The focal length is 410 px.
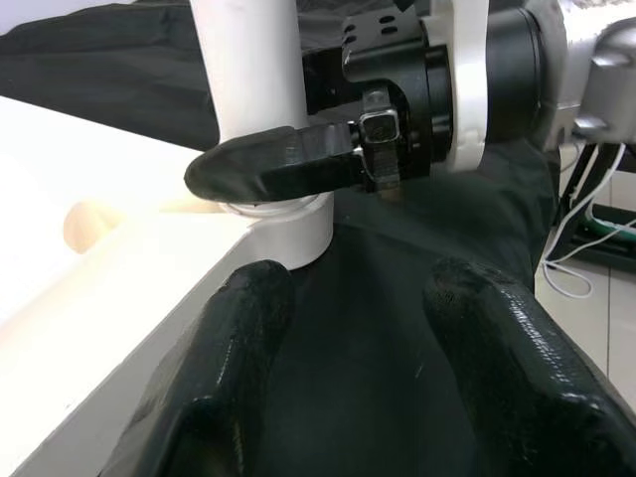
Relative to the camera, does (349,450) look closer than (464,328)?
No

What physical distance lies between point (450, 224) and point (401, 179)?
88 mm

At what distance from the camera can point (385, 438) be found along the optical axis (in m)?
0.155

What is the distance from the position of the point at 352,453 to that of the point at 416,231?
127 millimetres

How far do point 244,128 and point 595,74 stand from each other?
127mm

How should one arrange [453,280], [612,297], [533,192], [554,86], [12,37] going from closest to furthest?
1. [453,280]
2. [554,86]
3. [533,192]
4. [12,37]
5. [612,297]

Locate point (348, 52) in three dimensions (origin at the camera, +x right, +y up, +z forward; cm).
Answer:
(0.8, 6.5, 14.1)

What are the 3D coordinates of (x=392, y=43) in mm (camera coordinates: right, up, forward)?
(22, 64, 134)

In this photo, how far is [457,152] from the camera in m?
0.146

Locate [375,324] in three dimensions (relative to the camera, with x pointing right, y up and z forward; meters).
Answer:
(0.024, -0.041, 0.191)

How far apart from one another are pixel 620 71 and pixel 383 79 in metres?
0.073

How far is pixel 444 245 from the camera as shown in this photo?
0.226 meters

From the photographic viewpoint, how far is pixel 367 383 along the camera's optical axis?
0.560ft

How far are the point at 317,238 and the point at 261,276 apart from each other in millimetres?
123

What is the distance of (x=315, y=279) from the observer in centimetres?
21.3

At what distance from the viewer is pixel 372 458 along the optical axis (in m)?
0.150

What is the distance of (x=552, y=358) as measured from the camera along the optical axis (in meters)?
0.061

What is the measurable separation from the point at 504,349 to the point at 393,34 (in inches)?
4.41

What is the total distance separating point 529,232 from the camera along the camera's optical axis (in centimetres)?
23.8

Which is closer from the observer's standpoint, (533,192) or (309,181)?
(309,181)

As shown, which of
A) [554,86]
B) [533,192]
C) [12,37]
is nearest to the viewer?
[554,86]

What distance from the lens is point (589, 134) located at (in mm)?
142

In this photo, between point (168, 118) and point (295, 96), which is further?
point (168, 118)
